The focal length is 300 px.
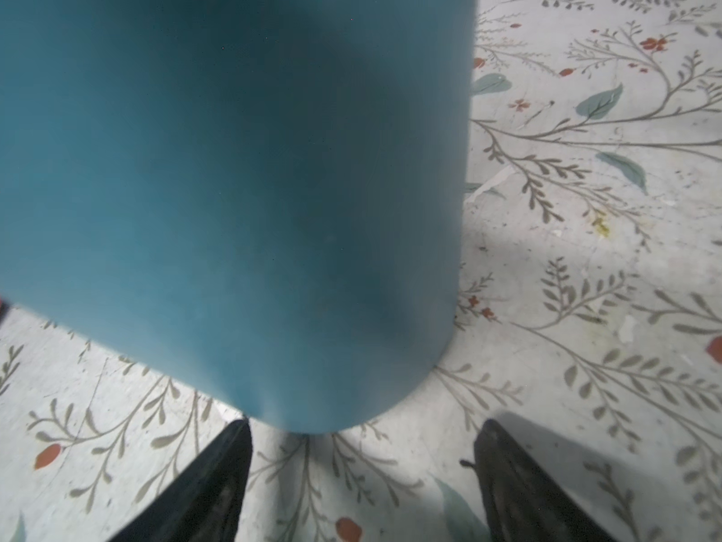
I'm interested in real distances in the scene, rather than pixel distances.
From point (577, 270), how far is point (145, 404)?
181 millimetres

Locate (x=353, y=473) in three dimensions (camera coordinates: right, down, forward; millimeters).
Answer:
(-2, 62, 101)

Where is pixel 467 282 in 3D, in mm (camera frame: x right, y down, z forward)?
(43, 4, 124)

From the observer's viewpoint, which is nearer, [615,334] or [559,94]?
[615,334]

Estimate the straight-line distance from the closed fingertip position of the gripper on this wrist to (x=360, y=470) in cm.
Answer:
1.4

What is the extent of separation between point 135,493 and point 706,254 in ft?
0.73

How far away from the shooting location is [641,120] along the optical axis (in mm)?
146

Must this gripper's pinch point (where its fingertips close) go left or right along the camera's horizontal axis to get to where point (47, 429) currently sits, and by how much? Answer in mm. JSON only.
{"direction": "left", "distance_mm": 132}

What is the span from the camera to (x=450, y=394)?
106 millimetres

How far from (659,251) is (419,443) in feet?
0.37

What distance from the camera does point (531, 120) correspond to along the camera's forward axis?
160 millimetres

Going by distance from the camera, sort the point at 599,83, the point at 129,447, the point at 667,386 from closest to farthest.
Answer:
1. the point at 667,386
2. the point at 129,447
3. the point at 599,83

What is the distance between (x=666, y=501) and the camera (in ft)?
0.27

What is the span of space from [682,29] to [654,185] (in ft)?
0.40

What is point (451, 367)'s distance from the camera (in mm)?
110

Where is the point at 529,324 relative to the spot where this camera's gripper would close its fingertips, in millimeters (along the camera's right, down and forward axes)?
(62, -30, 16)

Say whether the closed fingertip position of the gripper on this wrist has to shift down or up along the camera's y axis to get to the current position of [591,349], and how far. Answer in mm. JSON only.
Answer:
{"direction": "up", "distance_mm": 23}

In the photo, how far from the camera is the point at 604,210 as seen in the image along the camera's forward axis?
0.417ft

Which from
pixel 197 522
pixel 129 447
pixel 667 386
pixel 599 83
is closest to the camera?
pixel 197 522

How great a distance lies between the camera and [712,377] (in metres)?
0.09

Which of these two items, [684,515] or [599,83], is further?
[599,83]

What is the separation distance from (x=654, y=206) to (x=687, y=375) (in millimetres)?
65

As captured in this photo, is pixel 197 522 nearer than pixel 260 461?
Yes

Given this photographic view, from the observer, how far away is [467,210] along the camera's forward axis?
141mm

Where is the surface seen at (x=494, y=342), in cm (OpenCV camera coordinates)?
(4.9, 2.4, 11.1)

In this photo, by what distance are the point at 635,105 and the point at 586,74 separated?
0.03 metres

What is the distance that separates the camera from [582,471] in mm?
89
